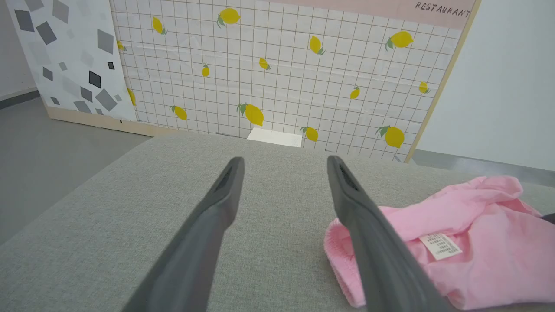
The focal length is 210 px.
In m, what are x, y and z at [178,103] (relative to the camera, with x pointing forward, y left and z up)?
(0.948, 0.433, 0.200)

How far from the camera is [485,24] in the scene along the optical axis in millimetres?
743

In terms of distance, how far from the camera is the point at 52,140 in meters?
0.99

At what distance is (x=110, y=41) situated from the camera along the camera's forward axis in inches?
32.92

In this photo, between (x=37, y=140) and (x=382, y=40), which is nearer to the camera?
(x=382, y=40)

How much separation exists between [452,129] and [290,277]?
113.8 cm

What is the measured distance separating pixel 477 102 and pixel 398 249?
3.911 feet

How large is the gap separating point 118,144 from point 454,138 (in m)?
1.60

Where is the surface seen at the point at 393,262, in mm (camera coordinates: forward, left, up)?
(67, -38, -37)

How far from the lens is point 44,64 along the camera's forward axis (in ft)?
3.06

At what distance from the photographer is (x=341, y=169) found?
110 mm

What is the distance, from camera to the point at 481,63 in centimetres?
81.1

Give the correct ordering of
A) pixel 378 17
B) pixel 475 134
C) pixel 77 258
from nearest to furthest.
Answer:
1. pixel 77 258
2. pixel 378 17
3. pixel 475 134

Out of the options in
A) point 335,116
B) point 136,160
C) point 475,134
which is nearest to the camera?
point 136,160

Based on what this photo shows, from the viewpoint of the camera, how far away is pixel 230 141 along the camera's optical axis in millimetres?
418

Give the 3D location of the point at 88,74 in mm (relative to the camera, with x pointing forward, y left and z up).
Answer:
(932, 844, 335)

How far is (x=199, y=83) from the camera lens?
0.88 metres

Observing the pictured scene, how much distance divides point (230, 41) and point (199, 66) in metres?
0.17

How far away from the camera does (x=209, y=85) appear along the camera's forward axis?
88.1 centimetres

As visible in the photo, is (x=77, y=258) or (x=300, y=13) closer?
(x=77, y=258)

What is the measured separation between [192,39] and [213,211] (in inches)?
34.98

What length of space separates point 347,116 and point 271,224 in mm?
716

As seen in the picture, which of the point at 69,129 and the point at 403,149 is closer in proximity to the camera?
the point at 403,149
